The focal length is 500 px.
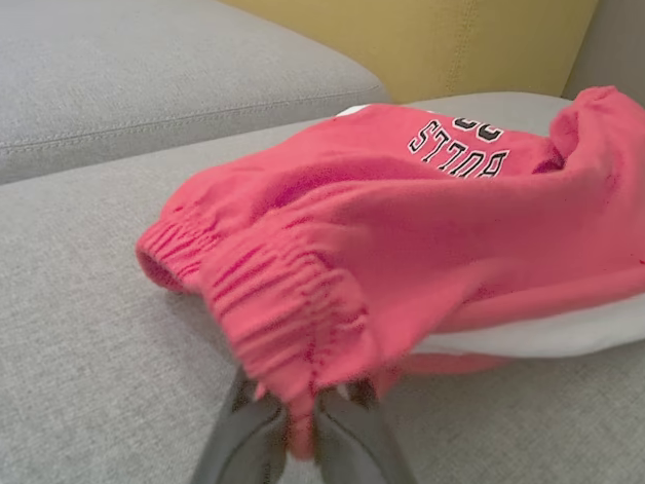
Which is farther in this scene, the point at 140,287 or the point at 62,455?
the point at 140,287

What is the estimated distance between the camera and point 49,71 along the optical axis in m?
0.499

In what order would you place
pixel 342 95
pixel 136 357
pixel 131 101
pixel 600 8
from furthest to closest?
pixel 600 8 > pixel 342 95 > pixel 131 101 > pixel 136 357

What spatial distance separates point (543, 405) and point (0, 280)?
21.6cm

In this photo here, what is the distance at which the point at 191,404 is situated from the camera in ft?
0.504

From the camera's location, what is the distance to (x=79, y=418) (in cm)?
14.4

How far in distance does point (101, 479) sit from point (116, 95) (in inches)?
17.26

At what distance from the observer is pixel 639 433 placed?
17.1cm

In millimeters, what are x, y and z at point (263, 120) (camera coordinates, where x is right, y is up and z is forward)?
(-64, 129, 553)

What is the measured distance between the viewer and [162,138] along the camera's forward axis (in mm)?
491

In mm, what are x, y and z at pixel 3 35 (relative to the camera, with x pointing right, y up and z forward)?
(-363, 235, 572)

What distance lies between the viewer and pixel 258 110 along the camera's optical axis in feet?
1.810

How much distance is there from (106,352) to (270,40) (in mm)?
605

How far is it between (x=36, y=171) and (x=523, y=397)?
42.1cm

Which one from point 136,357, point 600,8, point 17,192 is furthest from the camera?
point 600,8

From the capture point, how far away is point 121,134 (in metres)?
0.470

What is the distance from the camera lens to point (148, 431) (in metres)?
0.144

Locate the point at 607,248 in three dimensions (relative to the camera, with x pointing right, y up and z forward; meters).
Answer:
(0.113, -0.003, 0.204)

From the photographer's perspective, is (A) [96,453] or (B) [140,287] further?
(B) [140,287]

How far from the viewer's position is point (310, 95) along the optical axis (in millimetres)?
595

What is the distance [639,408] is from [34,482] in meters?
0.202

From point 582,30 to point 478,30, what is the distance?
0.235 m

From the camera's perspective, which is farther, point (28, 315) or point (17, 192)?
point (17, 192)
